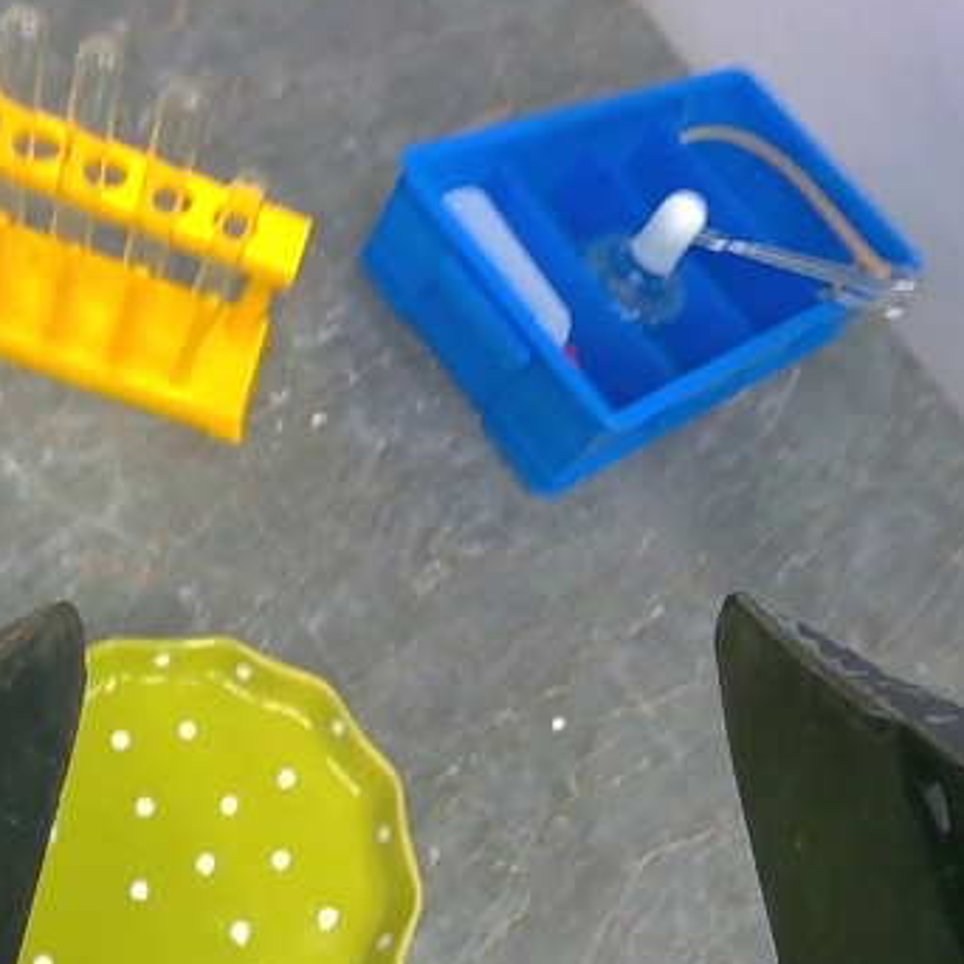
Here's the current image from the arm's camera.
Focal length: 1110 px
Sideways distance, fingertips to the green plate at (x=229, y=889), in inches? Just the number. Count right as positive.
-2.8
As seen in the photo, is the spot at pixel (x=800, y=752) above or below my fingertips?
below
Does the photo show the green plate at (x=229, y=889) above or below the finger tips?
below
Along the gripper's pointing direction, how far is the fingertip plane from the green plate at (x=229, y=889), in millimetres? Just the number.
79
